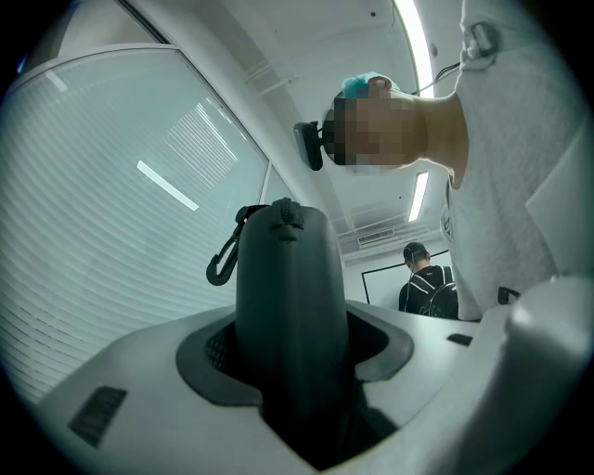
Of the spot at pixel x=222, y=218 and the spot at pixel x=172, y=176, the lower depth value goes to the spot at pixel x=172, y=176.
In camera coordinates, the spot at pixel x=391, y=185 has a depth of 240 cm.
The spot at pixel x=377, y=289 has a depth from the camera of 126 cm.
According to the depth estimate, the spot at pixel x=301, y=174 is 188 cm from the camera.
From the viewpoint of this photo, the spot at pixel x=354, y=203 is 284 cm away.
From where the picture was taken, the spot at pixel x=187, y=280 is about 33 cm away.
